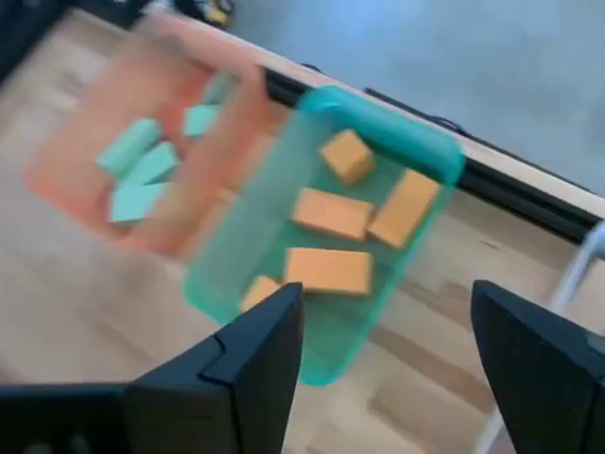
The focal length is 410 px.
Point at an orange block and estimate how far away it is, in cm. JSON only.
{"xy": [333, 213], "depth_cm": 32.4}
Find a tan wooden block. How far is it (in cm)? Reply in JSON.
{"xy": [333, 271], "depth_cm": 30.1}
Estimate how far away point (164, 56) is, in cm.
39.5
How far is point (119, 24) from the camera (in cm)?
45.2
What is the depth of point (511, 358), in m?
0.084
